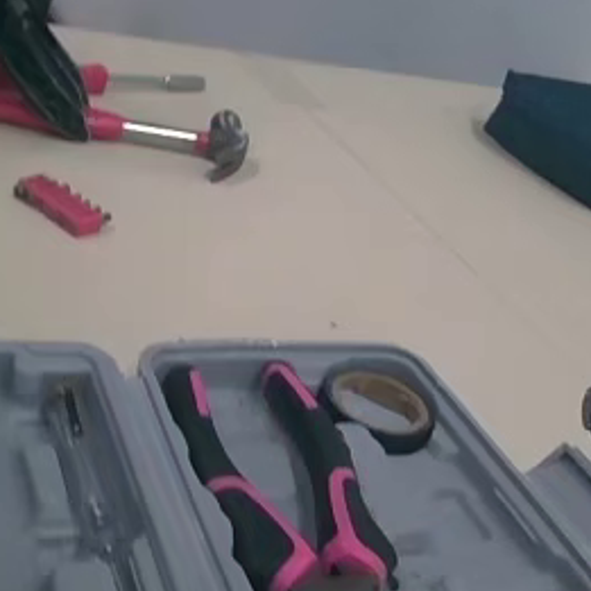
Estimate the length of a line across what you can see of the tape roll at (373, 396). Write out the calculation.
Actual size ≈ 4.4 cm
Endpoints: (332, 371), (432, 432)
Apparent size = sqrt((432 - 332)^2 + (432 - 371)^2) = 117 px
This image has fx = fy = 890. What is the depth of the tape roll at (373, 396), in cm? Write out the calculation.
Depth = focal length * actual size / apparent size = 890 * 4.4 / 117 = 33.5 cm
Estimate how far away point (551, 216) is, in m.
0.60
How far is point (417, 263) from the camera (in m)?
0.48
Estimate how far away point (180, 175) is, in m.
0.50
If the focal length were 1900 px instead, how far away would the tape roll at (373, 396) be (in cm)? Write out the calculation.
Depth = focal length * actual size / apparent size = 1900 * 4.4 / 117 = 71.5 cm
